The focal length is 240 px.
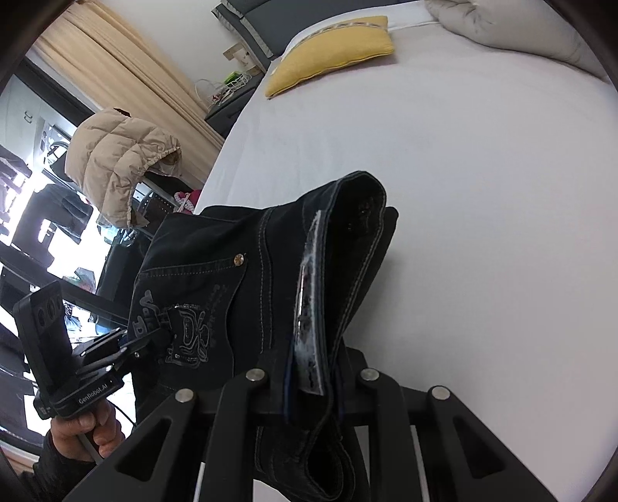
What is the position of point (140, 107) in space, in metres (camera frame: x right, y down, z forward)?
(-0.991, -0.946, 0.876)

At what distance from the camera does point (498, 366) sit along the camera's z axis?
13.1 cm

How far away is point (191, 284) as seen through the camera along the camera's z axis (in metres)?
0.197

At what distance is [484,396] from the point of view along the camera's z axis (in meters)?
0.127

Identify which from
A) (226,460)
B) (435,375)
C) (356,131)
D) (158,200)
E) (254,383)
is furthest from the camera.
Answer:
(158,200)

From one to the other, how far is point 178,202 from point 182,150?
364 millimetres

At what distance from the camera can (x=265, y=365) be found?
8.4cm

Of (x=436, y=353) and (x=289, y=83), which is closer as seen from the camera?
(x=436, y=353)

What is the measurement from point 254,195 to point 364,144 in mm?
200

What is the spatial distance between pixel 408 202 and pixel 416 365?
166 millimetres

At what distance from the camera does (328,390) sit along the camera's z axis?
0.247ft

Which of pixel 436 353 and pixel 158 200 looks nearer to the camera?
pixel 436 353

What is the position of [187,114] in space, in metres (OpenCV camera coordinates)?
(-0.814, -1.021, 1.180)

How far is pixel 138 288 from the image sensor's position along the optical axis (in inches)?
8.35

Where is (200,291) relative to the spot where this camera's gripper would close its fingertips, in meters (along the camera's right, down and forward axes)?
(-0.096, -0.015, 0.062)

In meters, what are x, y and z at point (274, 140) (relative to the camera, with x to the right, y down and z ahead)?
(-0.073, -0.272, 0.449)

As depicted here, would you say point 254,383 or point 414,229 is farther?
point 414,229

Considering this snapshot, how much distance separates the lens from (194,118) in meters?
1.232

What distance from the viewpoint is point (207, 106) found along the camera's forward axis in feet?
4.448

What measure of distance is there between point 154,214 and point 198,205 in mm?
1073

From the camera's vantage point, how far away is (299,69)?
1.695 ft

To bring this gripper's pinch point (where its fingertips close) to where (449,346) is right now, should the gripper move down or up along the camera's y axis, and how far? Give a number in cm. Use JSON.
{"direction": "down", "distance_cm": 2.8}

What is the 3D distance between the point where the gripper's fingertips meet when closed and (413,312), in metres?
0.108

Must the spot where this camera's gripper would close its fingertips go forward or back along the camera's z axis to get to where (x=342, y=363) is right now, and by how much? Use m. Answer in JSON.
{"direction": "back", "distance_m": 0.044}

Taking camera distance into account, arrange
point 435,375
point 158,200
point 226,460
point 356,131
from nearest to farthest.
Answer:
point 226,460, point 435,375, point 356,131, point 158,200

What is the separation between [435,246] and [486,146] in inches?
6.63

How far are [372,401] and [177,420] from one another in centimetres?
6.3
